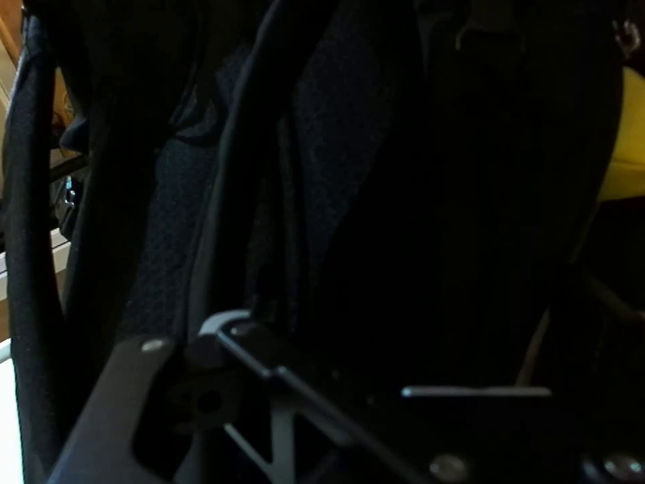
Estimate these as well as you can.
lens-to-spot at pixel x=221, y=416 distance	0.116 m.
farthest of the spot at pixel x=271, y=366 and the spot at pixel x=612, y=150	The spot at pixel x=612, y=150.
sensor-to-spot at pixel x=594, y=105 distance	0.161 m.
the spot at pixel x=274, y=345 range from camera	0.108 m.
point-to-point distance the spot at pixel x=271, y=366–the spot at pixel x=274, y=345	0.011 m.
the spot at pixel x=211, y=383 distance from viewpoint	0.112 m.
